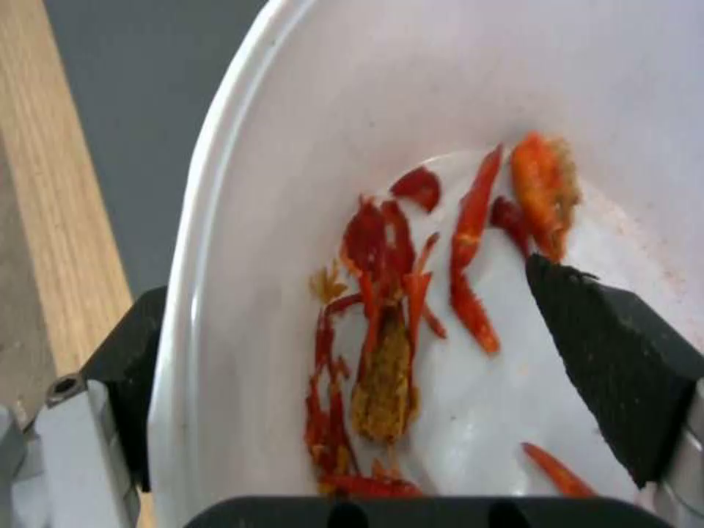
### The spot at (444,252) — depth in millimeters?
176 millimetres.

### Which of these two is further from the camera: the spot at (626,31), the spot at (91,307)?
The farther one is the spot at (91,307).

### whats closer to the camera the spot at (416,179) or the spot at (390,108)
That would be the spot at (390,108).

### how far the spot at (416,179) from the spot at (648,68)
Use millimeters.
Close to 103 millimetres.

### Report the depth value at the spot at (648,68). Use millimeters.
The camera is 150 millimetres from the spot at (648,68).

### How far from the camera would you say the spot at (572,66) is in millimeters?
Maybe 161 millimetres.

